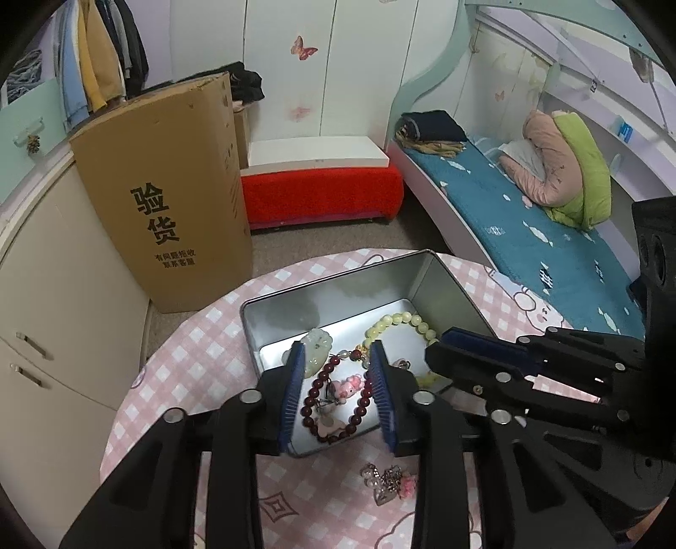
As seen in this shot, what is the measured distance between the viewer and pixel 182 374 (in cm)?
17.8

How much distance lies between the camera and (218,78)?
1.596 feet

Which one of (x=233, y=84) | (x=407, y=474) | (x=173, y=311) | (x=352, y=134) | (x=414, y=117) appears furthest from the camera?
(x=352, y=134)

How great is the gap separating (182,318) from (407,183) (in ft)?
4.017

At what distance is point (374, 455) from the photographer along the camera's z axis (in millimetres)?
158

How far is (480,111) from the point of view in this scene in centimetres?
121.7

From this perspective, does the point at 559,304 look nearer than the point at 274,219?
Yes

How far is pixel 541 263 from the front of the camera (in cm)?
74.7

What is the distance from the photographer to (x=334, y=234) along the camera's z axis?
1.336m

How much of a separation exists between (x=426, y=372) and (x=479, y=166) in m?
1.362

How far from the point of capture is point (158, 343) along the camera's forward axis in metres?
0.879

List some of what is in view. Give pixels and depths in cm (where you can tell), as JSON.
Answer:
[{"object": "pink checked tablecloth", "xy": [190, 372], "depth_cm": 18.1}, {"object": "tall cardboard box", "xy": [169, 203], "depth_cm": 60.0}, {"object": "bed", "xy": [528, 228], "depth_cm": 86.8}, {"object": "open silver tin", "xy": [338, 287], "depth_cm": 17.8}, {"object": "dark red bead bracelet", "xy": [334, 399]}, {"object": "pale yellow bead bracelet", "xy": [407, 316]}]

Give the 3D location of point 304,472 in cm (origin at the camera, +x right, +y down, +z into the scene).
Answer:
(-2.4, 13.2, 14.6)

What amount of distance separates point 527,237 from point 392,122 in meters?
0.928

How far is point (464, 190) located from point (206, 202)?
97.0 cm

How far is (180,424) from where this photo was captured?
6.0 centimetres

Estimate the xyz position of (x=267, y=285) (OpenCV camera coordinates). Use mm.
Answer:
(-68, 2, 241)

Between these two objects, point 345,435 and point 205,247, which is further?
point 205,247
